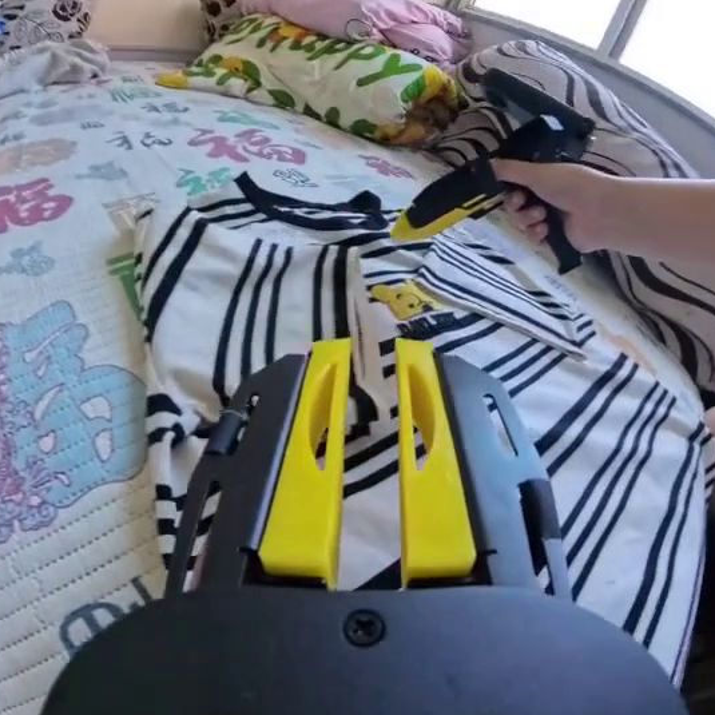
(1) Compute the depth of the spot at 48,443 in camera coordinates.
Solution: approximately 18 cm
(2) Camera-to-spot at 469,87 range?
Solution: approximately 96 cm
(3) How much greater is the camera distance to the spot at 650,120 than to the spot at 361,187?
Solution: approximately 23 cm
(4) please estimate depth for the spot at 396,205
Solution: approximately 64 cm
